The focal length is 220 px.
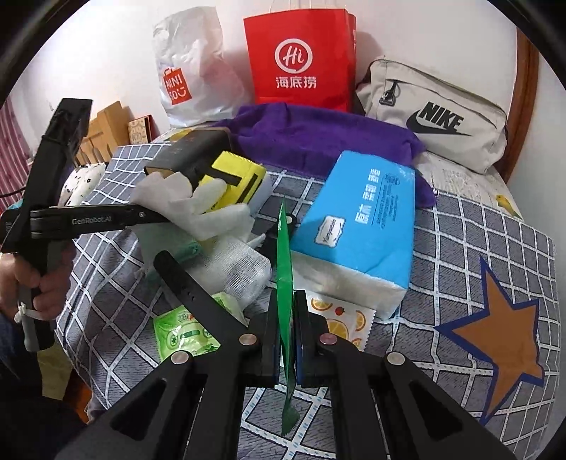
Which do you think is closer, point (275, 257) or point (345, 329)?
point (345, 329)

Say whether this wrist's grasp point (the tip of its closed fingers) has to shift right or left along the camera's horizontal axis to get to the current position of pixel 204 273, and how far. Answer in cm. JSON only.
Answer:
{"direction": "left", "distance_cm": 7.3}

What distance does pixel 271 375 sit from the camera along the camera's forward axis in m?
0.06

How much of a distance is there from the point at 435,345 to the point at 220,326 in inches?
6.62

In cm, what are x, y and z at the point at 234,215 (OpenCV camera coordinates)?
(-4.6, -2.2, 18.2)

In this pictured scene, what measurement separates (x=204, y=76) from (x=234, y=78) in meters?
0.08

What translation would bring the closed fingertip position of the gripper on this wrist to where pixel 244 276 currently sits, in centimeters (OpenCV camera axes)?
(-3.6, -0.7, 4.7)

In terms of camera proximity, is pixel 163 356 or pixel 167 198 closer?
pixel 163 356

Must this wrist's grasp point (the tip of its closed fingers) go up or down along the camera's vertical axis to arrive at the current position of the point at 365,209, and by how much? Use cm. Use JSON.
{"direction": "up", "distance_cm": 6.1}

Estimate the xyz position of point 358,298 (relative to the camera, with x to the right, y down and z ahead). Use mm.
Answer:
(52, 42, 150)

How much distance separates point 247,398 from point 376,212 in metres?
0.17

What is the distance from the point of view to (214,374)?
5.6 cm

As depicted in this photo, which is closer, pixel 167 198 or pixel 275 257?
pixel 167 198

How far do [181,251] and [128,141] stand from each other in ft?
3.19

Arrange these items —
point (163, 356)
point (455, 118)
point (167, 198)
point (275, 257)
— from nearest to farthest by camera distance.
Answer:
point (163, 356), point (167, 198), point (275, 257), point (455, 118)

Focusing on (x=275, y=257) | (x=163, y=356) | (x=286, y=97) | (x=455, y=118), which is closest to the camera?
(x=163, y=356)

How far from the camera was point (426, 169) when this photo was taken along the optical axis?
0.989 feet

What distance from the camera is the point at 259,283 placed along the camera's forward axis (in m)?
0.18

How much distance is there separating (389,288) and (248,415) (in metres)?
0.13

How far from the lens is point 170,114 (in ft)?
1.56

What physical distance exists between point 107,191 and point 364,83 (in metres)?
0.61

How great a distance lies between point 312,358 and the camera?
2.74 inches

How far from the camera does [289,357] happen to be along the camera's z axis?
84mm

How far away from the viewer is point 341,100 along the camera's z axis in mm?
385

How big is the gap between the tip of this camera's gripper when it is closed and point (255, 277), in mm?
54

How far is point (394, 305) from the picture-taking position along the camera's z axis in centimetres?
13.7

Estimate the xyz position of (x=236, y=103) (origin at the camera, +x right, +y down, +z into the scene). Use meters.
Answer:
(-0.126, -0.340, 0.450)
